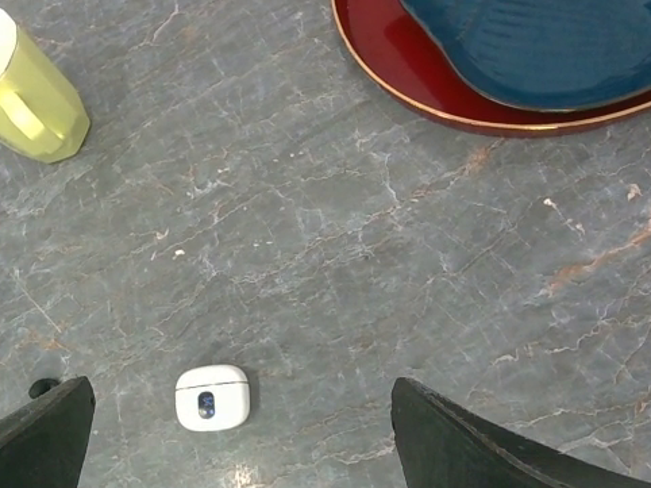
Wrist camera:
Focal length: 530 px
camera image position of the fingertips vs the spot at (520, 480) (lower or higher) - higher
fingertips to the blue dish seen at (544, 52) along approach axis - 10.9 in
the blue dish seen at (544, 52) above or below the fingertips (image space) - above
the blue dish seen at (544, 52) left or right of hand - right
